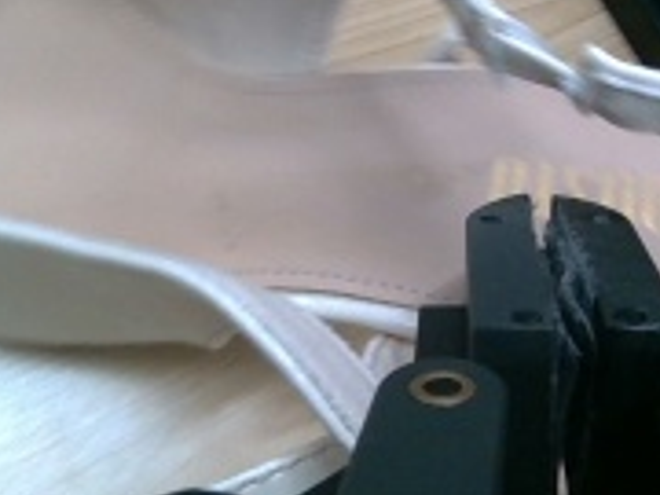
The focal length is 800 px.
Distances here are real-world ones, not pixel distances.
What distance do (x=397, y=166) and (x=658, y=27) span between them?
0.263ft

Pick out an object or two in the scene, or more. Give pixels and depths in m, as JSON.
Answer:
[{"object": "shoe", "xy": [141, 163], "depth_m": 0.172}]

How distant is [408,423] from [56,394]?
4.08 inches

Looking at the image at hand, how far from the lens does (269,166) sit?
0.571 ft

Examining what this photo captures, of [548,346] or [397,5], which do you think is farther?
[397,5]

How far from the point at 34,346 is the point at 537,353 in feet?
0.359

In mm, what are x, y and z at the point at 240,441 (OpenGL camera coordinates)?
(-16, -37, -157)

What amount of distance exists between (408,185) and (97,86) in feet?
0.222

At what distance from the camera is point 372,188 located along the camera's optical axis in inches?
6.84

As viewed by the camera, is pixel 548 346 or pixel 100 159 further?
pixel 100 159

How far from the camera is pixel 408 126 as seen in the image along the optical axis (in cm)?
17.6

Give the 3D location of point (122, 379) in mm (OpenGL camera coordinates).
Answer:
(-38, -25, -158)

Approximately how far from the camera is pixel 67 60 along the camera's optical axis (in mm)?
175

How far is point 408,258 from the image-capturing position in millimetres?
170

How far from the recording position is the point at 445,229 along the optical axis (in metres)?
0.172

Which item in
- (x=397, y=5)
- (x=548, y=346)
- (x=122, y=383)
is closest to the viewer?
(x=548, y=346)

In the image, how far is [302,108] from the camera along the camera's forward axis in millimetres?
178

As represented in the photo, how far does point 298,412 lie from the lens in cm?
16.0
